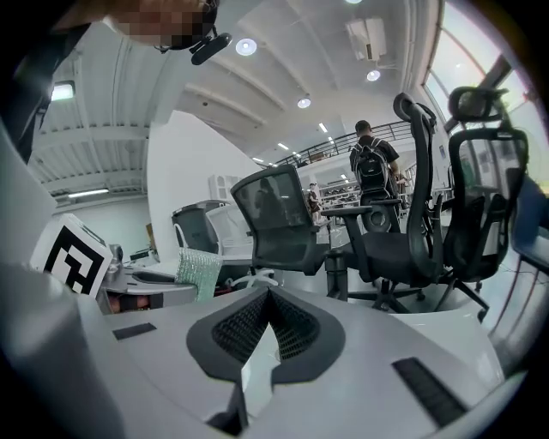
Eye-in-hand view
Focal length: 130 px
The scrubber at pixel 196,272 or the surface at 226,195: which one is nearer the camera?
The scrubber at pixel 196,272, it seems.
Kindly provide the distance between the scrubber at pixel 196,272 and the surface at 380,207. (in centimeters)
The distance is about 110.7 centimeters.
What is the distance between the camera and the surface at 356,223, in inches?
19.3 inches or so.
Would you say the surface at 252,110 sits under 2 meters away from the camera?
nope
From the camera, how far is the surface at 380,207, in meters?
Its depth is about 0.773 meters.
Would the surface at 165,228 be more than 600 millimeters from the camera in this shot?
yep
